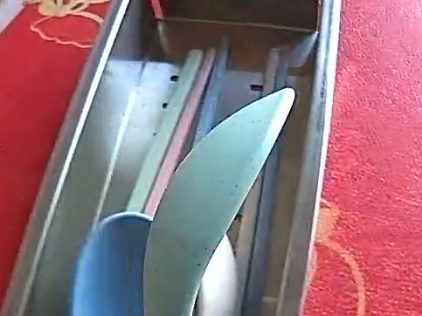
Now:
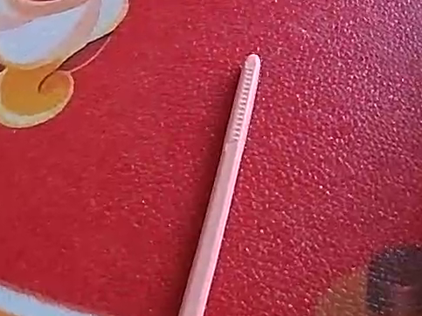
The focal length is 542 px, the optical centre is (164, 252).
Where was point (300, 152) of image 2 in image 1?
out of view
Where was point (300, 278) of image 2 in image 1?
out of view
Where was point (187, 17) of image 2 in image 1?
out of view
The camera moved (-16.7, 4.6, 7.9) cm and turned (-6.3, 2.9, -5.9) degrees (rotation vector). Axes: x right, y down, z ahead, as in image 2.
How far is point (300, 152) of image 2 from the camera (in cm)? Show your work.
Match in image 1: out of view, so can't triangulate
Depth by eye ≈ 14.0 cm
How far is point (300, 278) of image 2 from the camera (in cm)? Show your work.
Match in image 1: out of view, so can't triangulate
Depth by eye ≈ 13.2 cm
